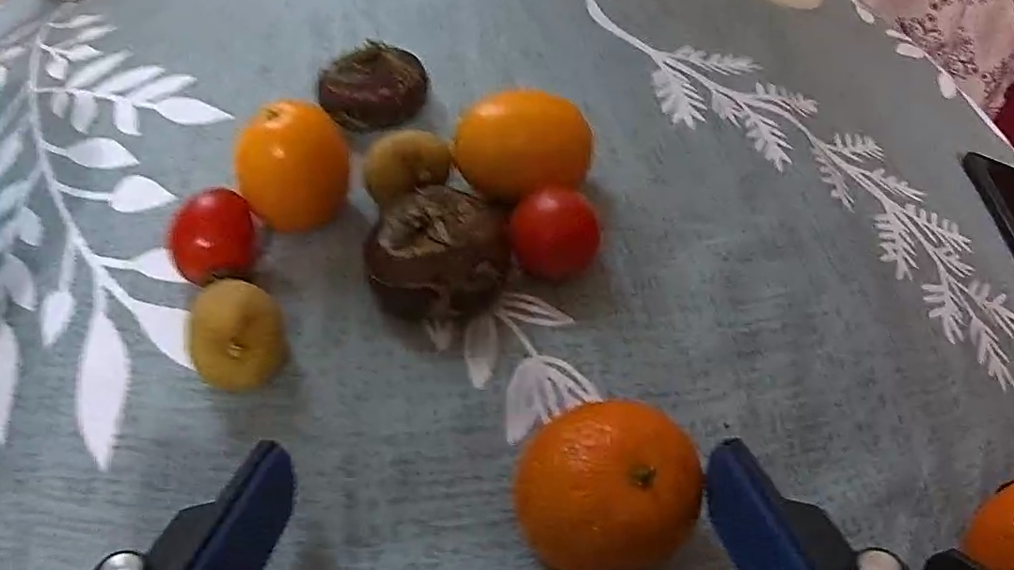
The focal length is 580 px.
**Horizontally in the camera view, the space between the smaller tomato seen at 556,230 and the small dull yellowish fruit seen at 237,340 lies on which side of the smaller tomato seen at 556,230, left or right?
(1) left
(2) right**
1

**Reading the photo left to right like a line of English text, do you come to the small dull yellowish fruit seen at 237,340 before or after the photo's centre?
(1) before
(2) after**
1

